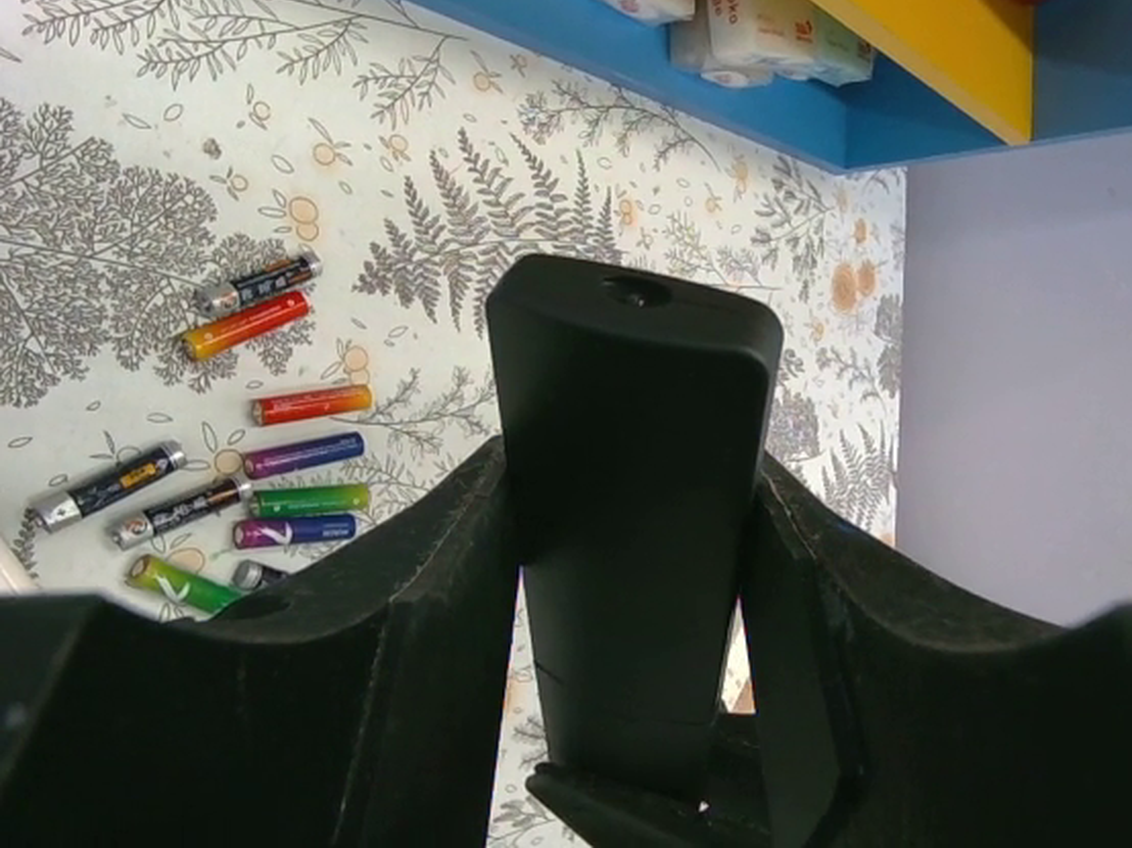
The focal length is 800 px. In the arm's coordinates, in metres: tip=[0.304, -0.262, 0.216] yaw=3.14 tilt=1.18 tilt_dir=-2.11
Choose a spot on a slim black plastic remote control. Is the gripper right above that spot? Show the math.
Slim black plastic remote control: pixel (634, 379)
Where the gripper would land: (189, 431)
Offset right in the picture ≈ -0.035 m, ignoring height (the point only appears right of the landing spot because of the viewpoint)
Offset up in the picture ≈ 0.014 m
Picture right, in the arm's axes = (cos(yaw), sin(yaw)) = (cos(3.14), sin(3.14)) = (-1.000, 0.002)
Picture up, in the arm's axes = (-sin(yaw), cos(yaw)) = (-0.002, -1.000)
Move = offset right × picture right + offset up × picture up = -0.035 × (-1.000, 0.002) + 0.014 × (-0.002, -1.000) = (0.035, -0.014) m
Goal = tip + move = (0.304, -0.262) + (0.035, -0.014) = (0.339, -0.276) m
Distance to move = √(0.035² + (-0.014)²) = 0.038 m
Lined up (within 0.02 m)? 0.038 ≥ 0.02, so no
